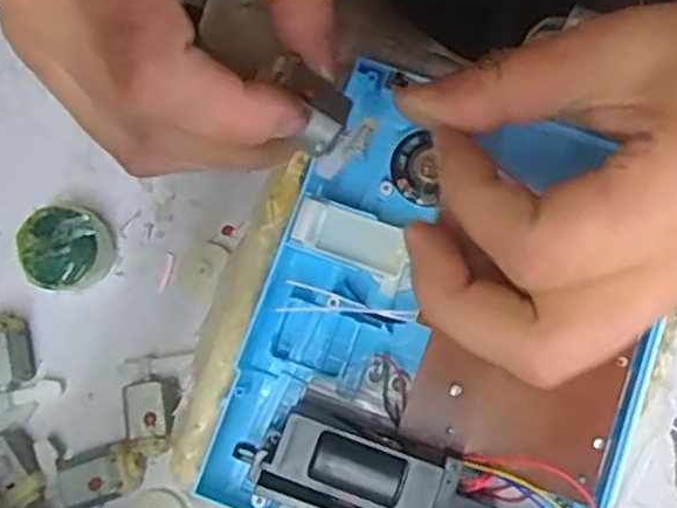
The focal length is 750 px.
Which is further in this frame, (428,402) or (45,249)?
(45,249)

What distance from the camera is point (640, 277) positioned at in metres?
0.17

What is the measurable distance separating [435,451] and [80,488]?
0.13 meters

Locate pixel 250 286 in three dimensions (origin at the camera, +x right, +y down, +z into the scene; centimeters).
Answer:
(-3.0, 1.1, 26.7)

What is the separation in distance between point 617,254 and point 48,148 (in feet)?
0.79

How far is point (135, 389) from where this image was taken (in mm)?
293

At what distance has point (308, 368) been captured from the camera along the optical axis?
0.27 metres

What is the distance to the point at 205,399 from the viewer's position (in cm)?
26.7

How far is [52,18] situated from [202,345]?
0.14 metres

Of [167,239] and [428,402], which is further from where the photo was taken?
[167,239]

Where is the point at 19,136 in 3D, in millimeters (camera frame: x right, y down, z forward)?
(-133, -50, 320)

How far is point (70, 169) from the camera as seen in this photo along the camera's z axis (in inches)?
12.47

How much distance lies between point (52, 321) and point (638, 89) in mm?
240

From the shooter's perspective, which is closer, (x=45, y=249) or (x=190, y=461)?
(x=190, y=461)

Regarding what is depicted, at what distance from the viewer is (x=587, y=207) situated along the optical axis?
16.5cm

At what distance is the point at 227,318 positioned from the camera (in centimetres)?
26.7

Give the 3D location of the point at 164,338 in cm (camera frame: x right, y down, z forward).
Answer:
(-6.9, 3.3, 30.7)

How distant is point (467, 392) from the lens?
0.851ft

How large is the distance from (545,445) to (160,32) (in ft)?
0.60

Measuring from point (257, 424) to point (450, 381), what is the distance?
0.07m

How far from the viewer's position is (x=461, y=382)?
26.0 centimetres
